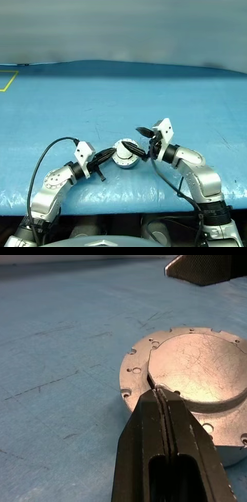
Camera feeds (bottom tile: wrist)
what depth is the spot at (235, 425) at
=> 9.3 centimetres
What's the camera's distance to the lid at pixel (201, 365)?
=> 11.4 centimetres
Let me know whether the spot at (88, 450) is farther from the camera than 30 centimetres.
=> No
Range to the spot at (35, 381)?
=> 16.7 centimetres
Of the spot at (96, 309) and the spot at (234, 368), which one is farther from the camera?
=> The spot at (96, 309)
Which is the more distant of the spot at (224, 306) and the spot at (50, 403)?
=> The spot at (224, 306)
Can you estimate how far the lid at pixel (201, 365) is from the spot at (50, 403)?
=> 10.6 centimetres
